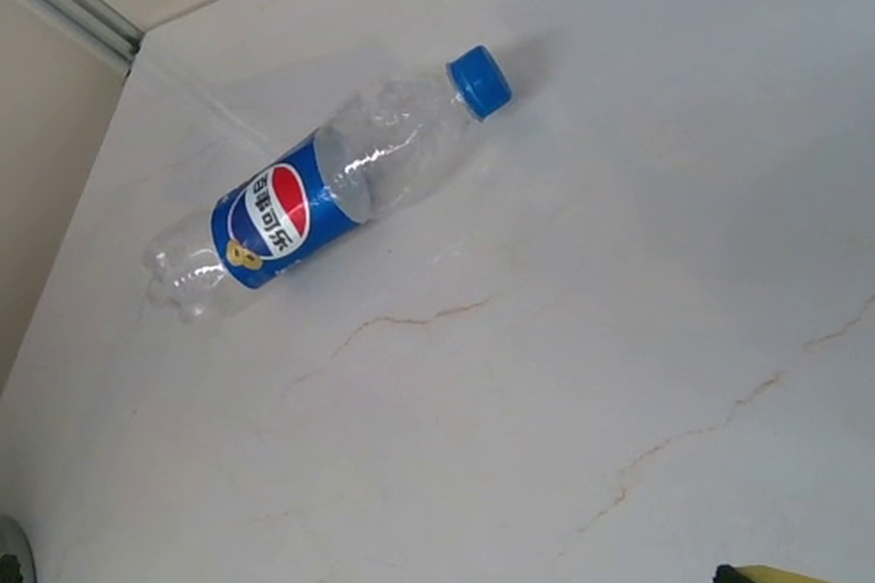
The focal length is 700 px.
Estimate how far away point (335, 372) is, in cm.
36.4
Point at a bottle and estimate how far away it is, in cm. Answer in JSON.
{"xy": [392, 141], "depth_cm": 34.4}
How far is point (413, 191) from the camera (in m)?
0.360
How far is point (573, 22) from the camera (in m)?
0.344
